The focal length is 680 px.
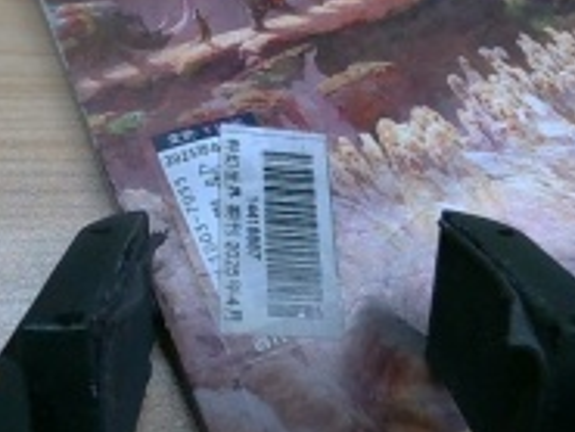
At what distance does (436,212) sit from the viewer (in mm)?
111

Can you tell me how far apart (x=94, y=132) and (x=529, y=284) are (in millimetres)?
79

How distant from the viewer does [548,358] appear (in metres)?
0.070

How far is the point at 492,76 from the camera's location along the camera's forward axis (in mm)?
146

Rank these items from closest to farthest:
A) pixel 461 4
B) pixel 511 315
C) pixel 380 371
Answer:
pixel 511 315 → pixel 380 371 → pixel 461 4

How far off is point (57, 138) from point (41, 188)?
1.1cm

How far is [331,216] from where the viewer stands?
0.105m

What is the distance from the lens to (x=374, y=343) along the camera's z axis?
0.324ft

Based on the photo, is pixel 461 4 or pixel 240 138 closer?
pixel 240 138

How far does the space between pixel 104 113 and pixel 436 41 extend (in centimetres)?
7.2

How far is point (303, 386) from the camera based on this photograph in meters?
0.106

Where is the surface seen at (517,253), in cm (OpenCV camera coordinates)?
(2.8, 0.5, 8.6)

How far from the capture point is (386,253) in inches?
4.11

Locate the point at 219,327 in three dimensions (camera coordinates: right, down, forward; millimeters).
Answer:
(-11, 17, 102)

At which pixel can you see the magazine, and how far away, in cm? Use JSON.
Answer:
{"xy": [505, 88], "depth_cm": 14.5}

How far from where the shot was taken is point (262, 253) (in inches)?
4.47

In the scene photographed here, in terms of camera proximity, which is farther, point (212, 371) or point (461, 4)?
point (461, 4)

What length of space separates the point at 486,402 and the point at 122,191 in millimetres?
68
